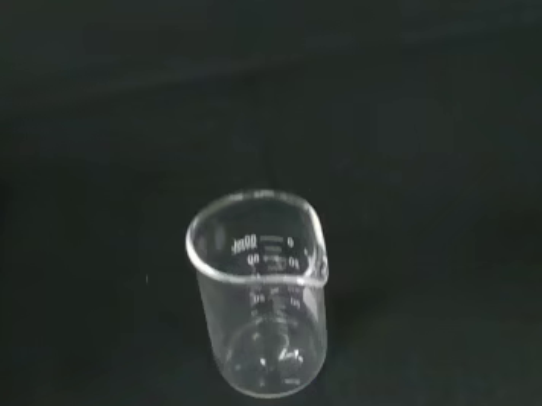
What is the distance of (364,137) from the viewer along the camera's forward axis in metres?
0.514

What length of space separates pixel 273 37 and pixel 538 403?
306 millimetres

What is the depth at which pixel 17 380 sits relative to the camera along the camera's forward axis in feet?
1.335

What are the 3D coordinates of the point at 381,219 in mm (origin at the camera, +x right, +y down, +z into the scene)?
(55, 8, 465)

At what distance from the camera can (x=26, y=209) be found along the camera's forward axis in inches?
19.46

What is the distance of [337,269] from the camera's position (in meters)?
0.442

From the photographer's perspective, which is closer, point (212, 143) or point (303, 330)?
point (303, 330)

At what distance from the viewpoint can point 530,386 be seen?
15.16 inches

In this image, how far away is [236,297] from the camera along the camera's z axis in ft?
1.153

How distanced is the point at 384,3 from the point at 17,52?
243 millimetres

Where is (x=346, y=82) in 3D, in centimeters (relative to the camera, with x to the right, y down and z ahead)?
(4.4, -7.1, 55.4)

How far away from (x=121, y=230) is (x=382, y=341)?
0.492ft

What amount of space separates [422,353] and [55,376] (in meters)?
0.161

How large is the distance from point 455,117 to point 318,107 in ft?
0.251

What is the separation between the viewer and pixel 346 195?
1.578 ft

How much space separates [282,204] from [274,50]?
0.766ft

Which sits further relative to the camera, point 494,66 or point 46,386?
point 494,66

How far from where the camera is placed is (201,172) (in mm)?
504

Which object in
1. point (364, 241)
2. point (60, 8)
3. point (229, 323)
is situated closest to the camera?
point (229, 323)

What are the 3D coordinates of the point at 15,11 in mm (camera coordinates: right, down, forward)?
(-180, -136, 654)

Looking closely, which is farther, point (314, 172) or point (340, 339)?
point (314, 172)

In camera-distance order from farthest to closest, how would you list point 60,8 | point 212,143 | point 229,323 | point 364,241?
1. point 60,8
2. point 212,143
3. point 364,241
4. point 229,323

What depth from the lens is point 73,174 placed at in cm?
51.3
